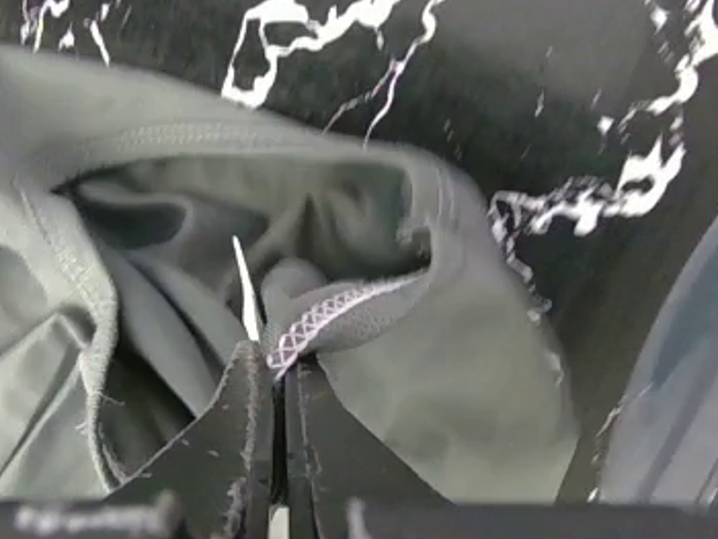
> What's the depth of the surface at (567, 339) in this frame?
Looks like 27.8 cm.
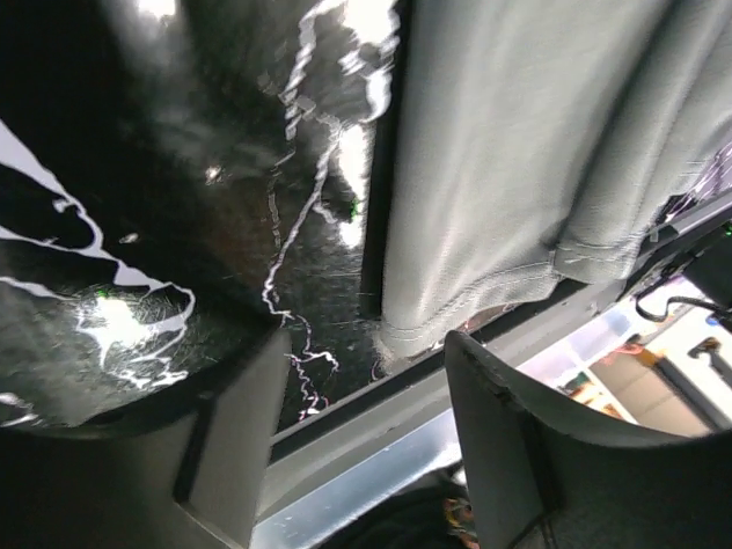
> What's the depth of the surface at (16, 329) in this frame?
Looks like 9.4 cm.
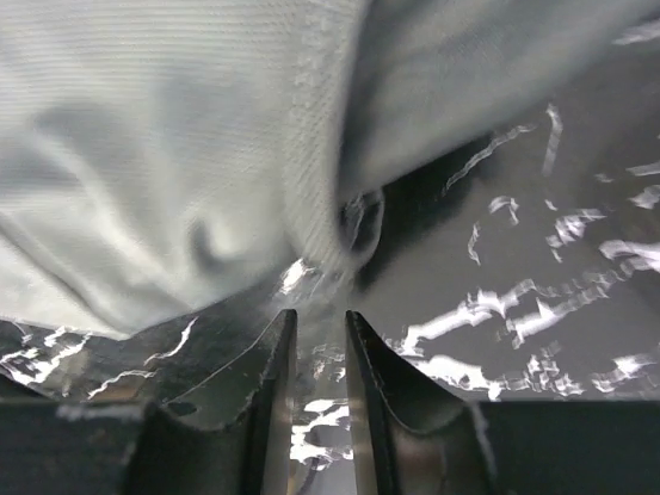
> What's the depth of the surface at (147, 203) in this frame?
Looks like 13.1 cm.
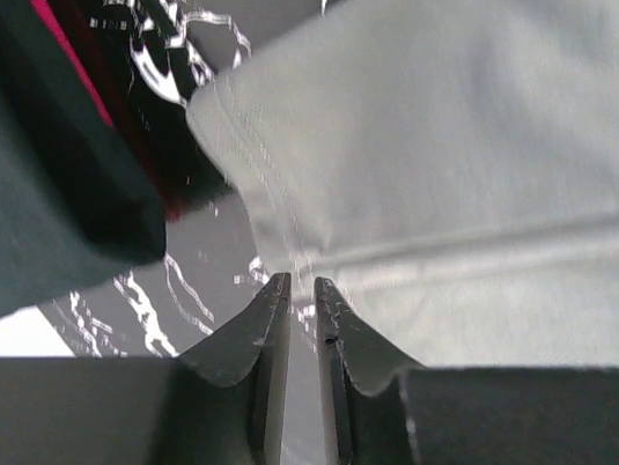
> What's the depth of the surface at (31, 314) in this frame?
Looks like 33.4 cm.
